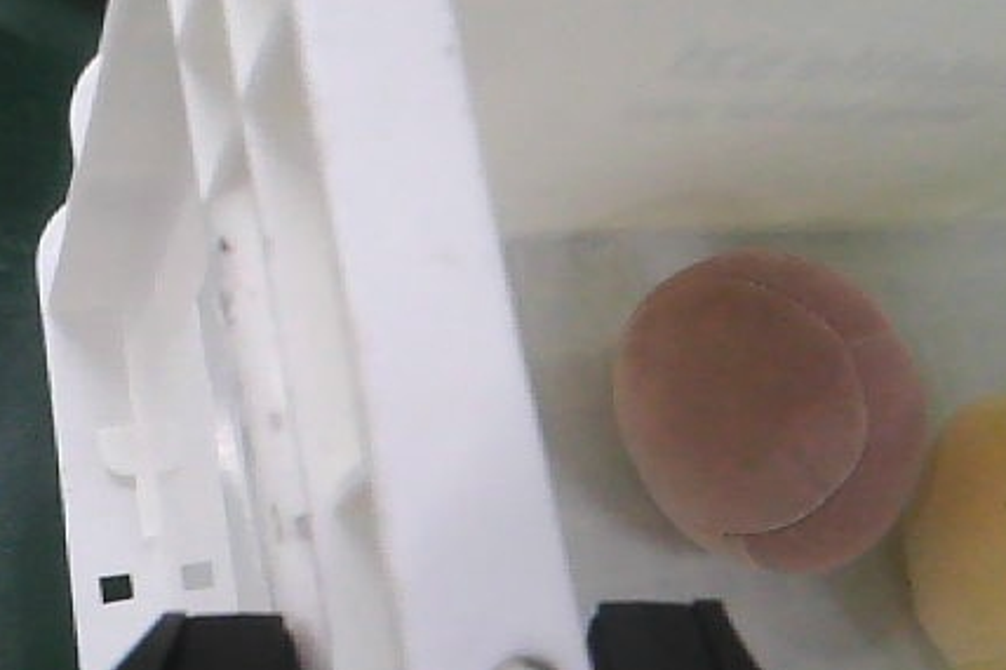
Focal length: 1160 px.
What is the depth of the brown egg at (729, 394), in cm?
32.7
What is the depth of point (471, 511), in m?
0.09
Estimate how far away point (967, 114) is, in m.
0.33
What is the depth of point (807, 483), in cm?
32.2
